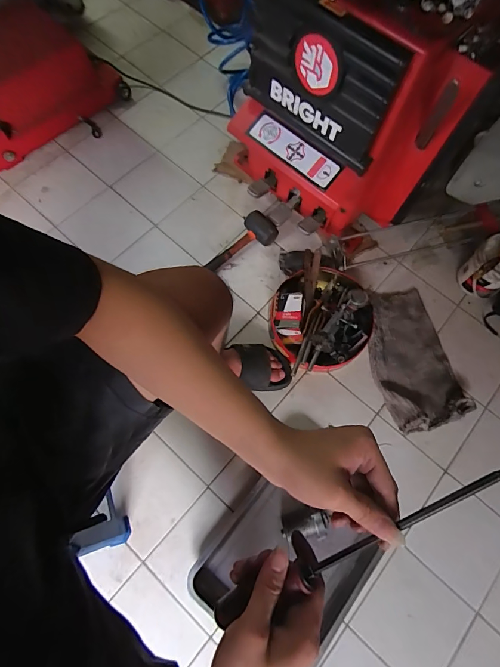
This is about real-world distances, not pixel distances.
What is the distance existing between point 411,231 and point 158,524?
39.22 inches

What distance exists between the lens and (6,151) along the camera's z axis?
3.283 feet

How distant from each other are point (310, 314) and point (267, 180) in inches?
16.42

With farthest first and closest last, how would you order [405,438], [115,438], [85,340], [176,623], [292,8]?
[405,438] → [176,623] → [292,8] → [115,438] → [85,340]

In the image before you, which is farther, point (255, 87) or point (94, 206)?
point (94, 206)

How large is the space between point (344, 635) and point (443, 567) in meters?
0.259

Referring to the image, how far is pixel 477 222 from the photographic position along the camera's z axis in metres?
0.934

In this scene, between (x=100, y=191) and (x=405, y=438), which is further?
(x=100, y=191)

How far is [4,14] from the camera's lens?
109.6cm

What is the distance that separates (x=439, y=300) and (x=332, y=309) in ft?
1.114

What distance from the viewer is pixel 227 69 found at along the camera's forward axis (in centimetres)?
114.3

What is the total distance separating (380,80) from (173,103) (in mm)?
796

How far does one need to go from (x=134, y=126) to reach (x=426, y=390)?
117.4 cm

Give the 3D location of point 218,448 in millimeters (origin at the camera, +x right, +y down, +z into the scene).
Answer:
(-72, 265, 818)

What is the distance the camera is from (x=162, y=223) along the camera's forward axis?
1.010 meters

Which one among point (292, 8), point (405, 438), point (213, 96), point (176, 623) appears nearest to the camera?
point (292, 8)

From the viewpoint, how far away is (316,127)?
764 millimetres

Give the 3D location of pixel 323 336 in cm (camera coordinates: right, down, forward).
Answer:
(16.8, 0.6, 81.2)

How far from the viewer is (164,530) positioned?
773 mm

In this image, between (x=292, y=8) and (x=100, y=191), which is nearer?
(x=292, y=8)

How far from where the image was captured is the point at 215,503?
2.602ft

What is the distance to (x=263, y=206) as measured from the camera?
1.039 meters

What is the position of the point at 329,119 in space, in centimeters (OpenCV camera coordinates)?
(16.3, -43.7, 72.4)
